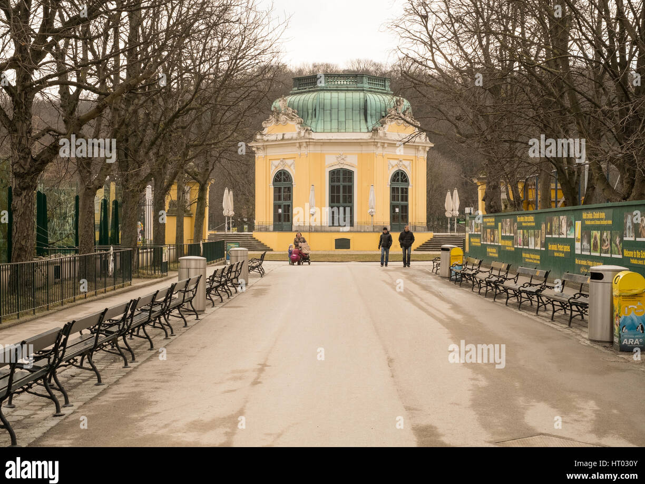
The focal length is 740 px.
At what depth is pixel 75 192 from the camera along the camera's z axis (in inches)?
1399

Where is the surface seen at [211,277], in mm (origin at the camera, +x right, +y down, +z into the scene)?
(-2986, 939, 19746)

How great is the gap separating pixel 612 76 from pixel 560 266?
625cm

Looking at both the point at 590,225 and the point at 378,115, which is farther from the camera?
the point at 378,115

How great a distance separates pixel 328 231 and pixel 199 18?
29984 mm

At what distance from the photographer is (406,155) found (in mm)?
52790

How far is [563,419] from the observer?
23.7 feet

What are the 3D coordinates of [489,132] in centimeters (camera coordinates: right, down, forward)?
(575, -378, 2540)

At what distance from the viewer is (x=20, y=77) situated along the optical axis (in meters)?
15.8

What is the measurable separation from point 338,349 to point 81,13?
9747 millimetres

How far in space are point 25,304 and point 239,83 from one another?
17.3 metres

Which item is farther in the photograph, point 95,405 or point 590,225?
point 590,225

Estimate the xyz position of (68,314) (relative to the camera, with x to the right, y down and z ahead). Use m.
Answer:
(-5.25, 1.50, 15.23)

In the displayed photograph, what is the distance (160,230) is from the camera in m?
29.8

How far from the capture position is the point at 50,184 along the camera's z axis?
155 feet

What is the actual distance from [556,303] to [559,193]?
2861 cm

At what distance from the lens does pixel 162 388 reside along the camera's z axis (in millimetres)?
8739

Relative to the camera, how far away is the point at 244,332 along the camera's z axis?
13.4 meters

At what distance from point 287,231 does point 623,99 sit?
110 ft

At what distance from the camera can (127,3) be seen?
16.2m
